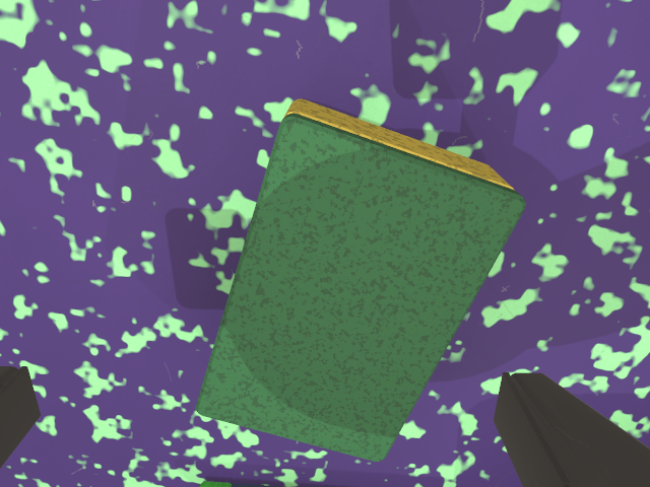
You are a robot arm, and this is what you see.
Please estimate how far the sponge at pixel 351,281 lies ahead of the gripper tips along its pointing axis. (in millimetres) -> about 38 millimetres
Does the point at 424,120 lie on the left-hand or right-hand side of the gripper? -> right
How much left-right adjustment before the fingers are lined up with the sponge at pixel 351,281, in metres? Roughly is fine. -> right by 0.02 metres
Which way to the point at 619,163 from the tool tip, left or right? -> right
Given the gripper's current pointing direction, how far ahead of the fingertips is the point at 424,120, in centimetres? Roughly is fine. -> about 7 centimetres
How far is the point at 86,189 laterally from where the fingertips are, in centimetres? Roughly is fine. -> left by 6 centimetres
